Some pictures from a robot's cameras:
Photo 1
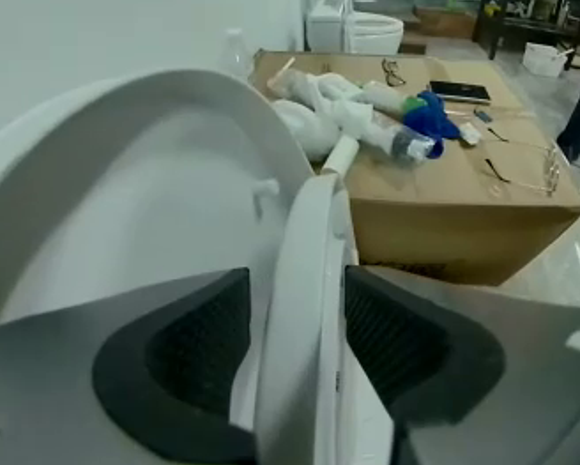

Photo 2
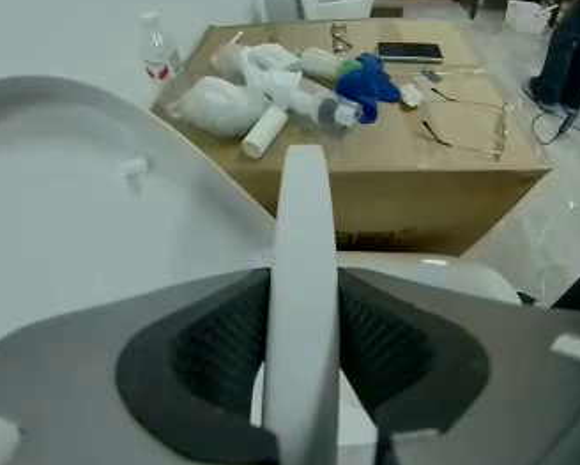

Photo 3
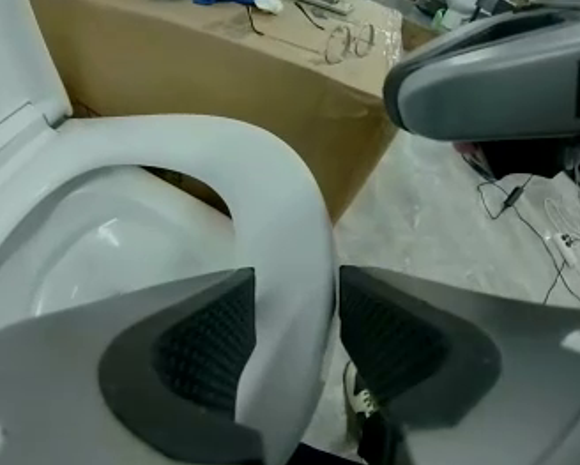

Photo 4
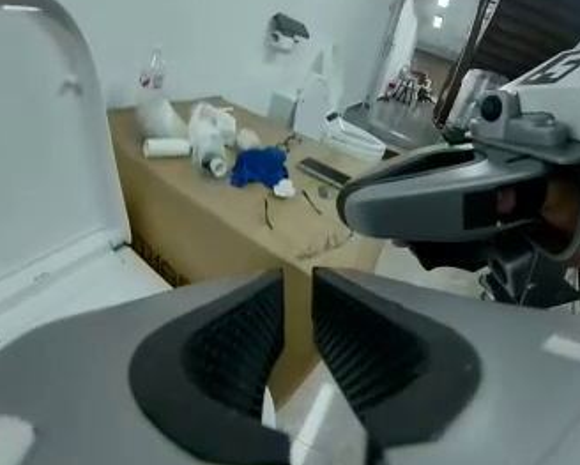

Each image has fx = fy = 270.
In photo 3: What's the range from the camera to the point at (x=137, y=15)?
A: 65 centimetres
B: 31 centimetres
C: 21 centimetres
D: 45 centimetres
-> C
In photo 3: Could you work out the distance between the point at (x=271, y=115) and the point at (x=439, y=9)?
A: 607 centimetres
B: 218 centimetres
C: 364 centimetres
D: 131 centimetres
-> C
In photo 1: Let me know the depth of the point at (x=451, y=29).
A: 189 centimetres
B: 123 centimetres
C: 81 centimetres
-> A
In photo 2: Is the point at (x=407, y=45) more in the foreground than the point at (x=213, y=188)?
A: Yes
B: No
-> B
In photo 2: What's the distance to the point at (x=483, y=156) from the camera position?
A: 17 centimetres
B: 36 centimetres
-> B
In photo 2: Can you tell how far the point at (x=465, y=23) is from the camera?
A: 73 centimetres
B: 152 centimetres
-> B
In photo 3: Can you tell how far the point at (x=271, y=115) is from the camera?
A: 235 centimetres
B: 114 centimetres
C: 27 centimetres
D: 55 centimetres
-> C
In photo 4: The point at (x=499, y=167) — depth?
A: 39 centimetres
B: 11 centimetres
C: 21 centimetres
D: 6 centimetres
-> B
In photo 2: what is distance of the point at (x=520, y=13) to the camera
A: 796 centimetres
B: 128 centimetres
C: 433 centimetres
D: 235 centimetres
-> B
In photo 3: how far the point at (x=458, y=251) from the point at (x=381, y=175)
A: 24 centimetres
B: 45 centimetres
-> B
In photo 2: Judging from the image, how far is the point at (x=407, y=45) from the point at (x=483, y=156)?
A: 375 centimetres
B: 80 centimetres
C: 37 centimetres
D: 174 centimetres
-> C
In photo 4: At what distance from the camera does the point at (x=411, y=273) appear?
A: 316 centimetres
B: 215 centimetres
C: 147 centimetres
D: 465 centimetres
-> C
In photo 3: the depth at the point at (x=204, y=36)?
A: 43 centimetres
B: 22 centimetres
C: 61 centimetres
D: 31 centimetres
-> B
